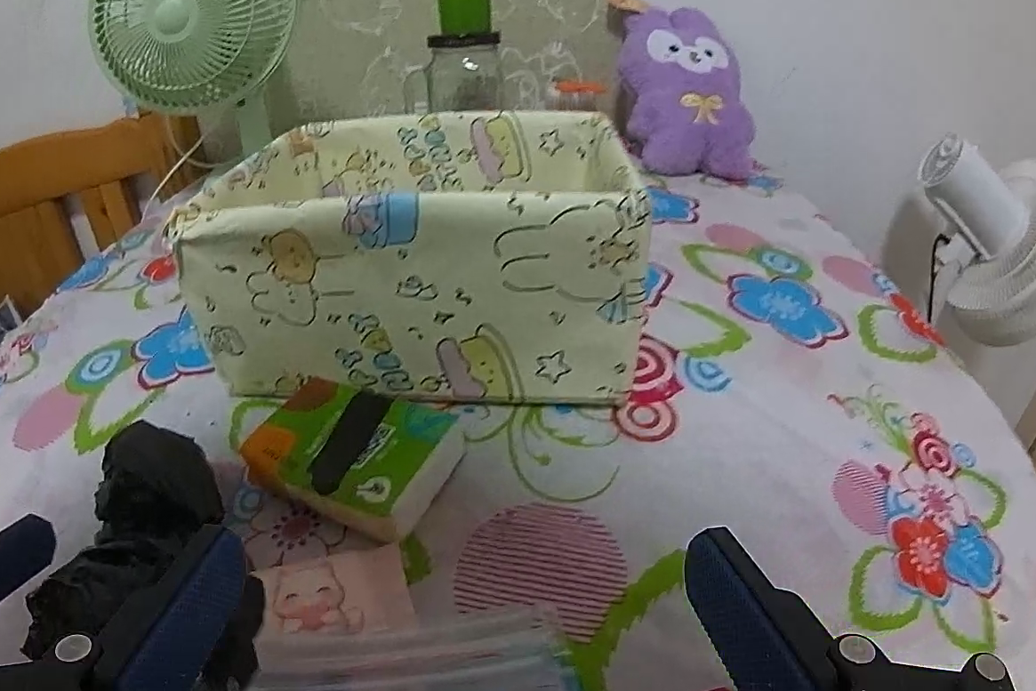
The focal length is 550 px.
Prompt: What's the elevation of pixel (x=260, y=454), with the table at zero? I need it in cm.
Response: Approx. 2.2 cm.

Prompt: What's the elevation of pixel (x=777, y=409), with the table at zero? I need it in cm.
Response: Approx. 0.0 cm.

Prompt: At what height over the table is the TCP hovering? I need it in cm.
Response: Approx. 5.4 cm.

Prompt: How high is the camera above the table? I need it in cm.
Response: Approx. 16.2 cm.

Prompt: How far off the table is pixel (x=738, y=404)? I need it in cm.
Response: Approx. 0.0 cm.

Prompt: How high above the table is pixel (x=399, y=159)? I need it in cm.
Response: Approx. 7.3 cm.

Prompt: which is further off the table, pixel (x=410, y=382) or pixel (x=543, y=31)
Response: Pixel (x=543, y=31).

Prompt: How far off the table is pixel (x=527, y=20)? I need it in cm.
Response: Approx. 14.8 cm.

